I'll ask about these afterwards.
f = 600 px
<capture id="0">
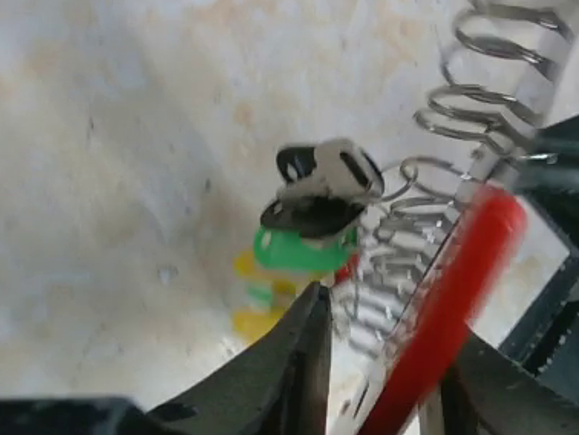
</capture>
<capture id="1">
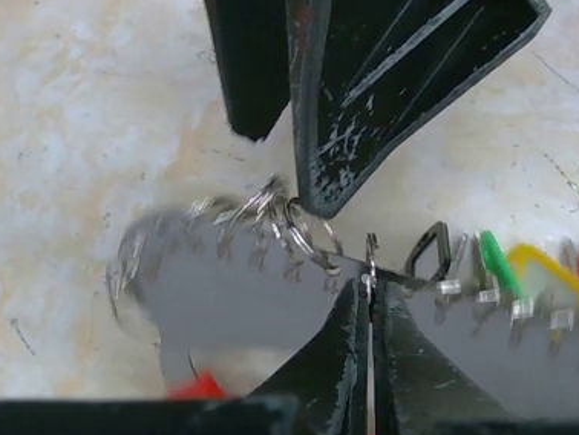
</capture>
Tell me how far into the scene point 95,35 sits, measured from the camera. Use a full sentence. From the lens, point 95,35 is about 0.306 metres away.
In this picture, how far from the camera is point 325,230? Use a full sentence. The z-distance from the camera to point 325,230 is 0.236 metres.
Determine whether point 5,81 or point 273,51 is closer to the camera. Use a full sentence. Of point 5,81 and point 273,51, the shallower in depth is point 273,51.
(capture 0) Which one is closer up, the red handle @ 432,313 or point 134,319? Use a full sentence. In the comparison between the red handle @ 432,313 and point 134,319, the closer to the camera is the red handle @ 432,313.
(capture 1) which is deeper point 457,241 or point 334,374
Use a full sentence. Looking at point 457,241 and point 334,374, the one further back is point 457,241.
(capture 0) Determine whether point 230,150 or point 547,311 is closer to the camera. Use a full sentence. For point 230,150 versus point 547,311, closer to the camera is point 230,150.
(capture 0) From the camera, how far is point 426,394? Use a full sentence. Seen from the camera, point 426,394 lies at a depth of 0.098 metres.
